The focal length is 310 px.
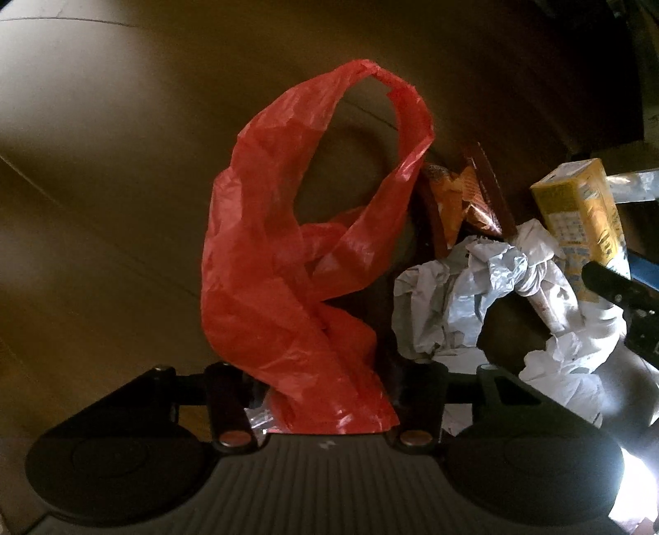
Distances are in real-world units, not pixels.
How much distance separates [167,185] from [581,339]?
0.30 metres

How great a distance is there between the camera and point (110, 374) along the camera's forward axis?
16.5cm

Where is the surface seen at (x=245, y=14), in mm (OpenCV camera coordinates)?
(-58, -181, 155)

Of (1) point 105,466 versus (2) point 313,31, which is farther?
(2) point 313,31

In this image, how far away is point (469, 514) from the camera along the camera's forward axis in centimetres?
3.6

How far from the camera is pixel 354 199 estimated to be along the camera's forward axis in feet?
0.57

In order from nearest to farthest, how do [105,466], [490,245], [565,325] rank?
[105,466] < [490,245] < [565,325]

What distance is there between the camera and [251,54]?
0.521ft

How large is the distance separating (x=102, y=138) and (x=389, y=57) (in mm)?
203

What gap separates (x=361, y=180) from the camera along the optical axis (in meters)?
0.17

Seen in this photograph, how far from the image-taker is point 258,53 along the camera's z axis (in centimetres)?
15.9

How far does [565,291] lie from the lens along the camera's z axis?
17.1 centimetres

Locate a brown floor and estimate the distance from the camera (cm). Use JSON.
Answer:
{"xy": [103, 206], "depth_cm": 15.7}

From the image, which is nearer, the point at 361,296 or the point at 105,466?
the point at 105,466

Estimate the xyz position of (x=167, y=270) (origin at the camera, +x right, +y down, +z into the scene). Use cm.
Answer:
(-9.6, 0.1, 16.6)

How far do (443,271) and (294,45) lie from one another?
172mm

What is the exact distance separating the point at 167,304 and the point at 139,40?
19.9 centimetres

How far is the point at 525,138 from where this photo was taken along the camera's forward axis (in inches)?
7.24
